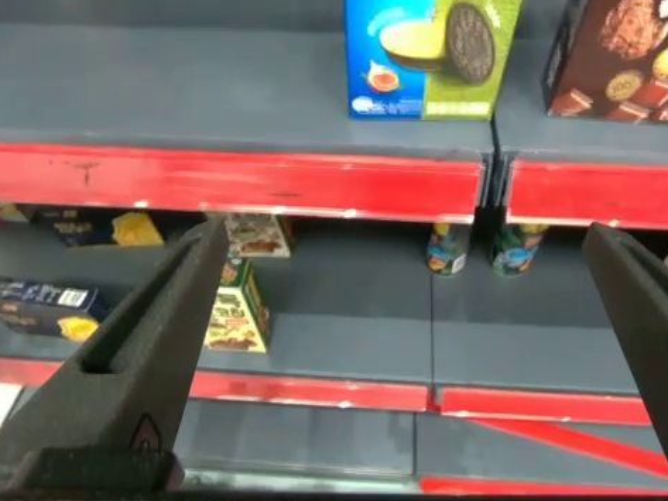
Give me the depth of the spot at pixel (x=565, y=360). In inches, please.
22.2 inches

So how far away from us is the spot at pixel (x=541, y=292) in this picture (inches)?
24.5 inches

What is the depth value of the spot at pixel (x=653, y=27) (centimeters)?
23.7 centimeters

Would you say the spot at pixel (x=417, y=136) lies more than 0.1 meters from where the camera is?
Yes

